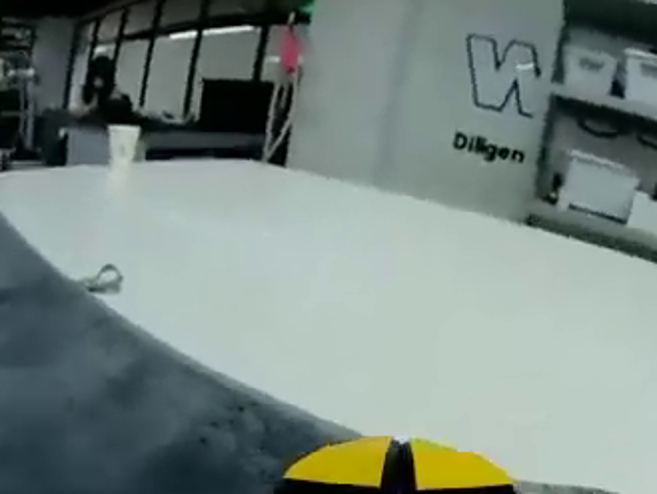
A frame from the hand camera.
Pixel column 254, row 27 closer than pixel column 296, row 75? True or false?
False.

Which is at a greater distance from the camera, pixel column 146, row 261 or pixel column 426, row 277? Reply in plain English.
Pixel column 426, row 277, I'd say.

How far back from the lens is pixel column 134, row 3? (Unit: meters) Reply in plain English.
Pixel column 134, row 3 sits about 4.9 meters away.

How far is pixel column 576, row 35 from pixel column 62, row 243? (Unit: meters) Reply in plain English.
I get 2.7 meters.

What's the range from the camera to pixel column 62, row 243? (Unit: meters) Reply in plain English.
Estimated at 0.4 meters.

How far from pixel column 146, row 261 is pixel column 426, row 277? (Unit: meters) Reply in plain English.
Just about 0.3 meters.

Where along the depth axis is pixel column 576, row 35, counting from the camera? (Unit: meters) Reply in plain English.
Looks like 2.0 meters.

